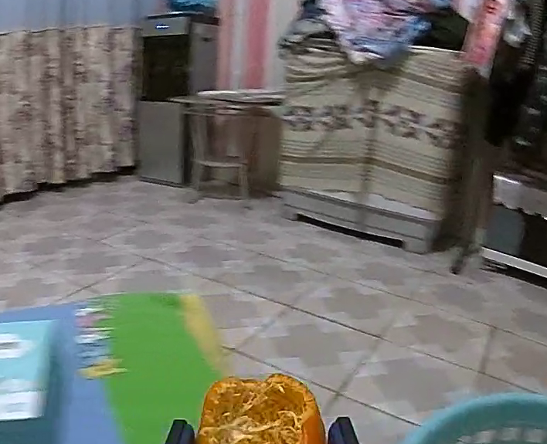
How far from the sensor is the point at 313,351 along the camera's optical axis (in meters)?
1.224

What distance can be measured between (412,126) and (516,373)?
3.459 feet

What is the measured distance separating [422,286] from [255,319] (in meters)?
0.676

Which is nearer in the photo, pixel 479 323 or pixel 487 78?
pixel 479 323

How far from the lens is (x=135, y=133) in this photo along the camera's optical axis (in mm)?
2934

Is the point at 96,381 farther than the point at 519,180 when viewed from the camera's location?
No

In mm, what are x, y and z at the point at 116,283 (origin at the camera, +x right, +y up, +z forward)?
(-525, -192, 1530)

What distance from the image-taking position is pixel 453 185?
1964 millimetres

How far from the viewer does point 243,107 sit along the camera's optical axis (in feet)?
8.389

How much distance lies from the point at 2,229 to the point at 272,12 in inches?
71.82

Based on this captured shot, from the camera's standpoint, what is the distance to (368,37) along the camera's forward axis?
1.754 m

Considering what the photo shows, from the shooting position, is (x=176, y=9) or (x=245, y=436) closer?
(x=245, y=436)

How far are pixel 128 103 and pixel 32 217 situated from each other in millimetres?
1035

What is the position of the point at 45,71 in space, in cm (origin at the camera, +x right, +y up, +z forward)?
(-123.4, 89.1, 236.3)

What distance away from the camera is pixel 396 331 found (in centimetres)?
135.5

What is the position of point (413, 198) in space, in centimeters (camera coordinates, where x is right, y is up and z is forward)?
(57.5, 11.2, 192.2)

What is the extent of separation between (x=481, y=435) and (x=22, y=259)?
1797 mm

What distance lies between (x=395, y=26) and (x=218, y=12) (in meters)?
1.331

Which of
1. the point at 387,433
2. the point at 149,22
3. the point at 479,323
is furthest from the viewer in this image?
the point at 149,22

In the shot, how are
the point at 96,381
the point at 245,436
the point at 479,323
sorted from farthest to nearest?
the point at 479,323
the point at 96,381
the point at 245,436

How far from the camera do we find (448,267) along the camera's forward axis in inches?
73.67

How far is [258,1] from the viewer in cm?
257.1

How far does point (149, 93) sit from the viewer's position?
2761 mm
